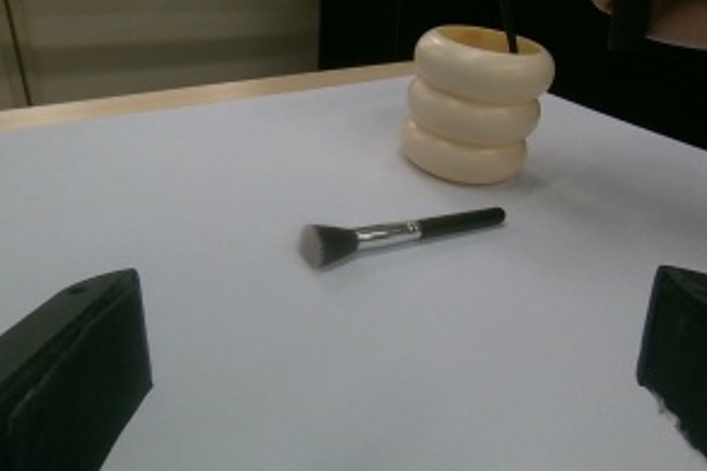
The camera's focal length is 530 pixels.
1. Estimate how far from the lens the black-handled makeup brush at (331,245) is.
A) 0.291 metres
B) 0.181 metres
A) 0.291 metres
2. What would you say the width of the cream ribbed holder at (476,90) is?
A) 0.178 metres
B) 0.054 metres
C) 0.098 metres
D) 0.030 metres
C) 0.098 metres
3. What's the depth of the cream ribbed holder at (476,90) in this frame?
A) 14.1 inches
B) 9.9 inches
A) 14.1 inches
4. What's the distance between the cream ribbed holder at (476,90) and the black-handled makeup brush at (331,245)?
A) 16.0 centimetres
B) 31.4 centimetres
A) 16.0 centimetres
